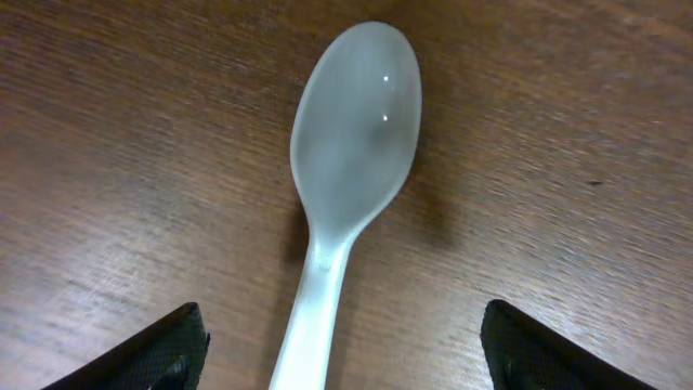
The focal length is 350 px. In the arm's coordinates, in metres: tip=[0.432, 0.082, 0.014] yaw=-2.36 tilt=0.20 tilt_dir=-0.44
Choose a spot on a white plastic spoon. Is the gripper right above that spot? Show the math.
White plastic spoon: pixel (354, 134)
Spot straight below the gripper: (350, 280)
Offset right in the image: about 0.001 m
Offset up in the image: about 0.048 m
Image right, in the arm's axes = (cos(yaw), sin(yaw)) = (cos(-2.36), sin(-2.36)) = (-0.710, -0.704)
Image up, in the arm's axes = (-sin(yaw), cos(yaw)) = (0.704, -0.710)
Move = offset right * image right + offset up * image up = 0.001 * (-0.710, -0.704) + 0.048 * (0.704, -0.710) = (0.033, -0.035) m
Target = tip + move = (0.432, 0.082) + (0.033, -0.035) = (0.465, 0.047) m
Distance to move = sqrt(0.033^2 + (-0.035)^2) = 0.048 m
Lined up (within 0.02 m)? 0.048 >= 0.02, so no
